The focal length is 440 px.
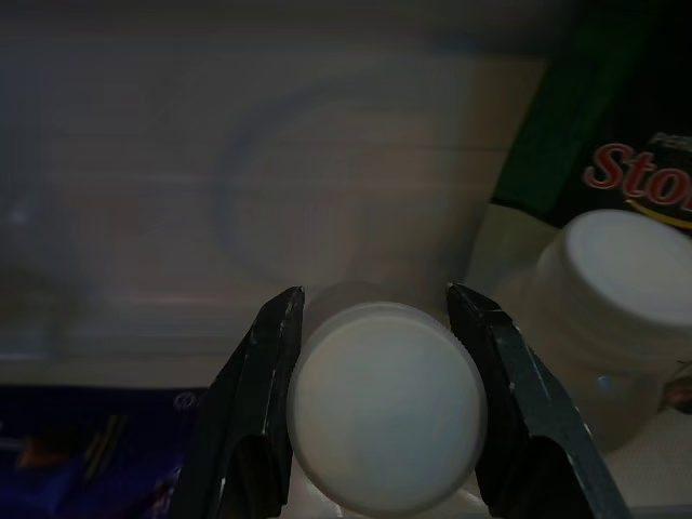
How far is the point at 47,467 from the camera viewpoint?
0.554 ft

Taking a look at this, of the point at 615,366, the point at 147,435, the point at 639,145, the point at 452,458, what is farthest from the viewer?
the point at 147,435

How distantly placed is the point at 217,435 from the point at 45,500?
14.5 cm

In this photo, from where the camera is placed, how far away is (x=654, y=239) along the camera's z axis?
95 mm

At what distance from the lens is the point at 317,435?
0.234 ft

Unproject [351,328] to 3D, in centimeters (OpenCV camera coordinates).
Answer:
(0.1, 1.3, 7.7)

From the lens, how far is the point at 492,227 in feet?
0.586

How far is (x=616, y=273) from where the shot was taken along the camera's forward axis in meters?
0.088

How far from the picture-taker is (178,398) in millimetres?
194

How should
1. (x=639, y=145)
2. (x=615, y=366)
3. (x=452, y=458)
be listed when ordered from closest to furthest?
(x=452, y=458)
(x=615, y=366)
(x=639, y=145)

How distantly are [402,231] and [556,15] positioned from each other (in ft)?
0.314

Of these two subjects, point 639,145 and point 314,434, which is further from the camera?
point 639,145

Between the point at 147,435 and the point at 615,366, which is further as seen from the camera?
the point at 147,435

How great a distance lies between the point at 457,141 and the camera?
16.2 centimetres

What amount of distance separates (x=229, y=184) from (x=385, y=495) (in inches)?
5.32

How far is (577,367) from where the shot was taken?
101 mm

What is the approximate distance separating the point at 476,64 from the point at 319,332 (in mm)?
108

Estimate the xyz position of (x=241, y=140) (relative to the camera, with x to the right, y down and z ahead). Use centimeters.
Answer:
(-3.8, -4.2, 16.1)

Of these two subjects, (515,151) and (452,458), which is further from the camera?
(515,151)

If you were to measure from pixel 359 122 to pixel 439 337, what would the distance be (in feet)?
0.334

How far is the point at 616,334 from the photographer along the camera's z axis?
0.090 meters

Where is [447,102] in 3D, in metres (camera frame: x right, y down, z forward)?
(0.034, -0.053, 0.151)

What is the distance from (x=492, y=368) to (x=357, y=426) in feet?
0.087
